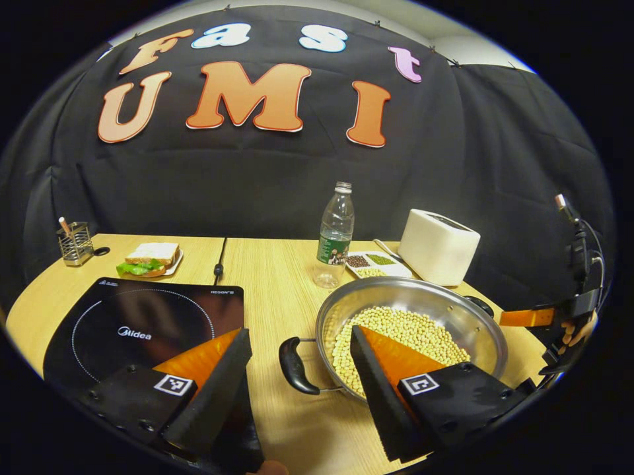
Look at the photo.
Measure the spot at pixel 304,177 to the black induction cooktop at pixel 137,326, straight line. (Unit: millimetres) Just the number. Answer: 660
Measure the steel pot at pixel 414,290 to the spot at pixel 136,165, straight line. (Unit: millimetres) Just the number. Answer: 872
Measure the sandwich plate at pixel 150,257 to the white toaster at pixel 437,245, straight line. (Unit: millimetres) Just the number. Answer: 619
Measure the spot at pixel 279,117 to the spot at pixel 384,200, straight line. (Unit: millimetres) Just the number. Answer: 538
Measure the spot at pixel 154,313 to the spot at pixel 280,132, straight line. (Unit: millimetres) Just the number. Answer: 647
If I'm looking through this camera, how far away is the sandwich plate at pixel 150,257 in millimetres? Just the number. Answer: 326
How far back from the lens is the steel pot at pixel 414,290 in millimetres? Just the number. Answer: 315
